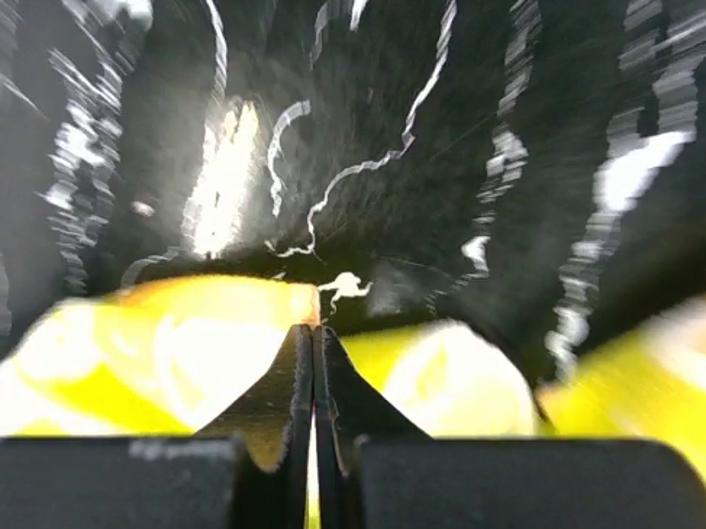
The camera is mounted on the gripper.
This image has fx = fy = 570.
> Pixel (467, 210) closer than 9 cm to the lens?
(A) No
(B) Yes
A
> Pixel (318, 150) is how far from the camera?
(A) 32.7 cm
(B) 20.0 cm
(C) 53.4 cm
B
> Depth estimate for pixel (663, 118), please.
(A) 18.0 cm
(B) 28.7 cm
A
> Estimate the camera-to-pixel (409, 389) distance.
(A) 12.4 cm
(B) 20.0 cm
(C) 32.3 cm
B
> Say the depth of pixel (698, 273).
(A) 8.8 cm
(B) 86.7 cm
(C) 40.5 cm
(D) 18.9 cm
D
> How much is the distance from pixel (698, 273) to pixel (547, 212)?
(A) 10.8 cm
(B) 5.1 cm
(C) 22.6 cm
B
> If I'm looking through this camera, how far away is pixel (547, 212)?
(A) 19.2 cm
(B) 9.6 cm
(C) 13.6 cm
A
